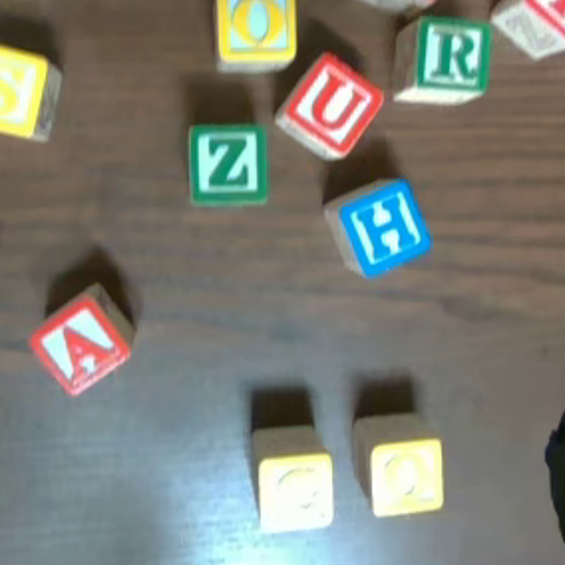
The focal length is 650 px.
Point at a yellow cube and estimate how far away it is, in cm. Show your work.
Pixel: (253, 2)
Edge pixels: (217, 25), (295, 25)
Span in the image = 295 - 217 = 78 px
Actual span ~ 3.0 cm
Distance = focal length * actual span / span in the image = 650 * 3.0 / 78 = 25.0 cm
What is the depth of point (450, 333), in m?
0.29
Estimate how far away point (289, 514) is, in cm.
26.0
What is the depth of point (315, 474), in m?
0.26
